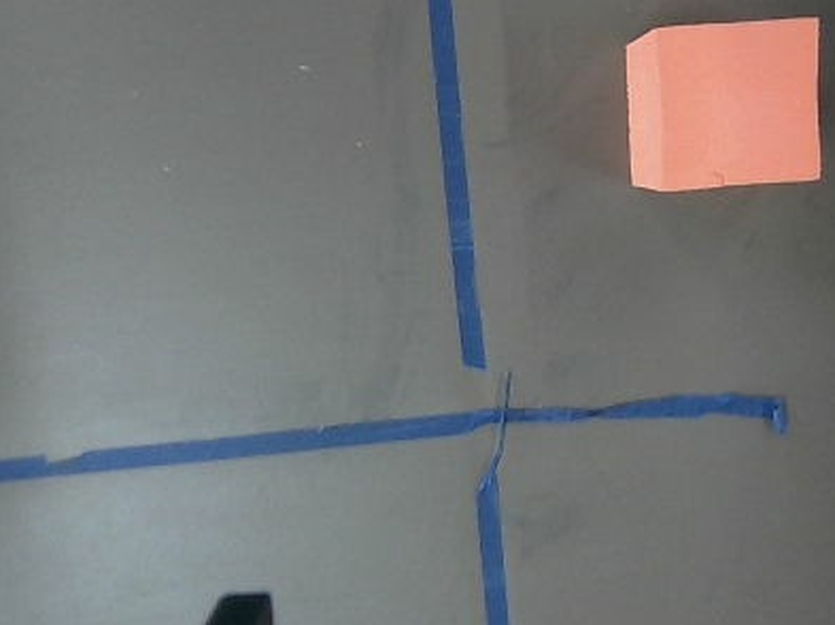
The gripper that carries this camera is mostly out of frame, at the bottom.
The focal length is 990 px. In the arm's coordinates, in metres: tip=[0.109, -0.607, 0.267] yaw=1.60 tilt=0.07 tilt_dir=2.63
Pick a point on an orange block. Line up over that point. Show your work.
Orange block: at (719, 92)
Spot straight below the gripper: (506, 364)
Error right in the picture ≈ 0.078 m
Error up in the picture ≈ 0.107 m
Picture right, in the arm's axes = (cos(yaw), sin(yaw)) = (cos(1.60), sin(1.60)) = (-0.029, 1.000)
Picture up, in the arm's axes = (-sin(yaw), cos(yaw)) = (-1.000, -0.029)
Move = error right × picture right + error up × picture up = 0.078 × (-0.029, 1.000) + 0.107 × (-1.000, -0.029) = (-0.109, 0.075) m
New position = tip + move = (0.109, -0.607) + (-0.109, 0.075) = (0.000, -0.532) m
Distance to move = √((-0.109)² + 0.075²) = 0.132 m
Already lined up (within 0.02 m)? 0.132 ≥ 0.02, so no
